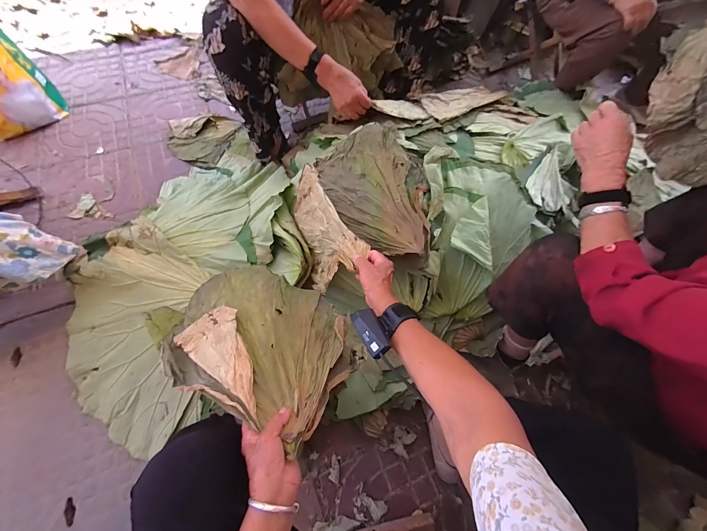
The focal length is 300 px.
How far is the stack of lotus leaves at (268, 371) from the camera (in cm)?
53.6
